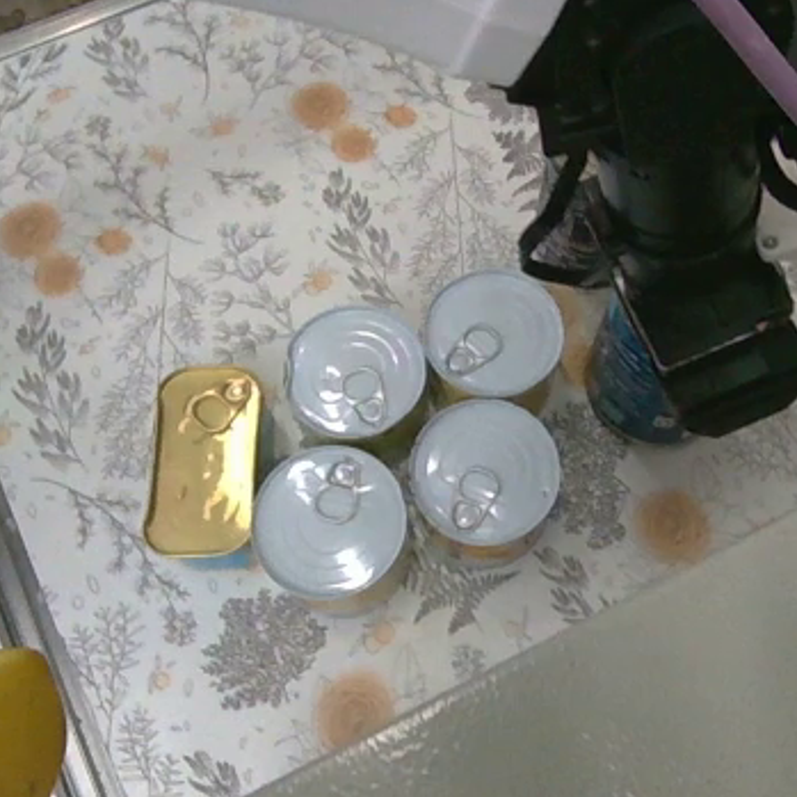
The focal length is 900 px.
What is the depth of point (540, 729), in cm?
12.7
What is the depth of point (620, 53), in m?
0.22
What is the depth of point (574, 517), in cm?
49.5
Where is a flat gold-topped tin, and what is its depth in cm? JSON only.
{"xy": [204, 460], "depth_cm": 45.1}
